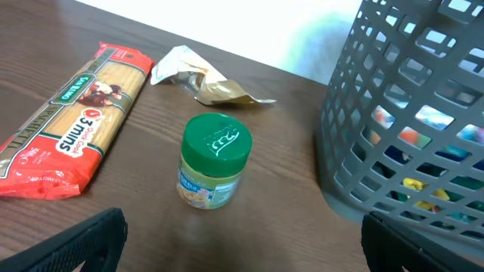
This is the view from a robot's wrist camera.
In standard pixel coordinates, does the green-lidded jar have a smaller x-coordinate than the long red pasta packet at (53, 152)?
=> no
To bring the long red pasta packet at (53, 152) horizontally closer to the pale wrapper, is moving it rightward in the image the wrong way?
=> no
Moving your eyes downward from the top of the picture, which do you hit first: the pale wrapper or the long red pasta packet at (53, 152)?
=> the pale wrapper
